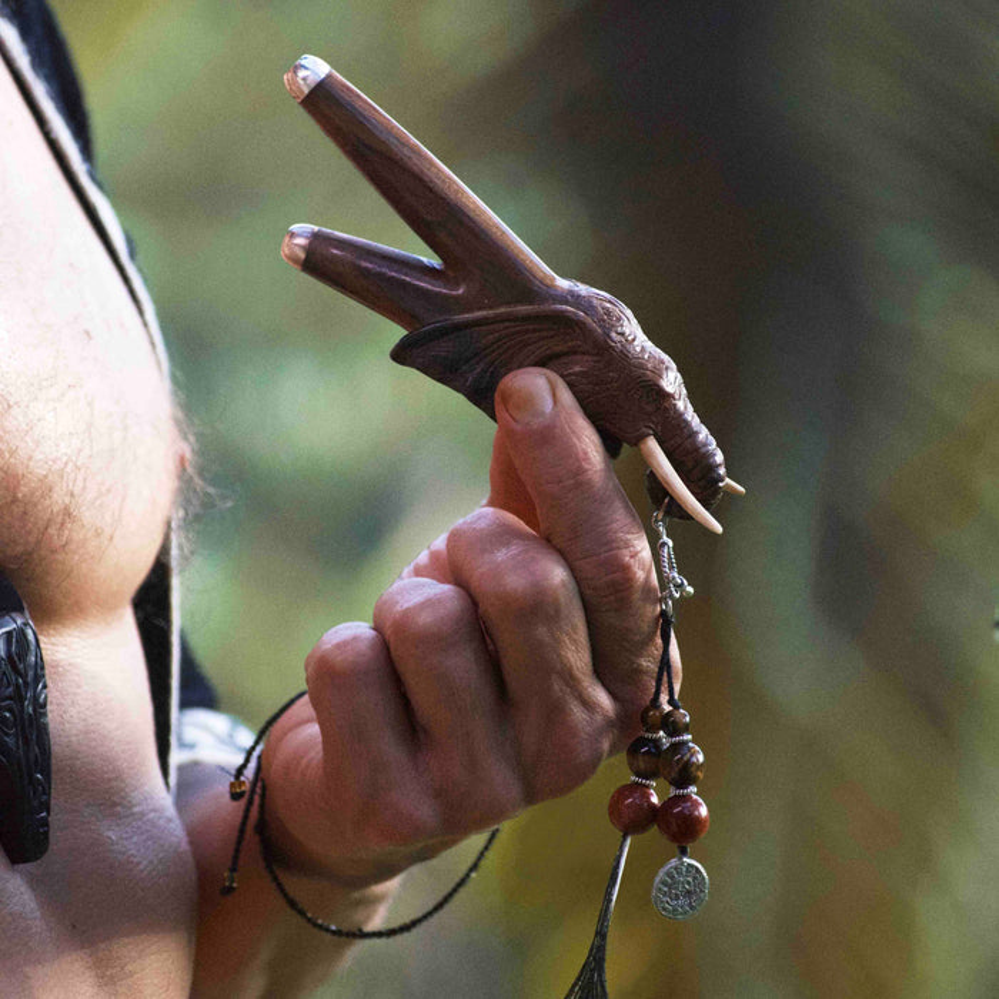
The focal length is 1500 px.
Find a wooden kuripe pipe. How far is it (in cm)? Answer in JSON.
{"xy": [495, 300], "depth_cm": 30.2}
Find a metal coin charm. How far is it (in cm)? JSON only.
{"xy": [680, 888], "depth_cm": 29.9}
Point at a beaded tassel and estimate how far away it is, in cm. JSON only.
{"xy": [642, 799], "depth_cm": 30.3}
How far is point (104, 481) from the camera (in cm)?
32.9
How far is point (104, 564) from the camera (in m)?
0.330
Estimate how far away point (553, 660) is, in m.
0.294
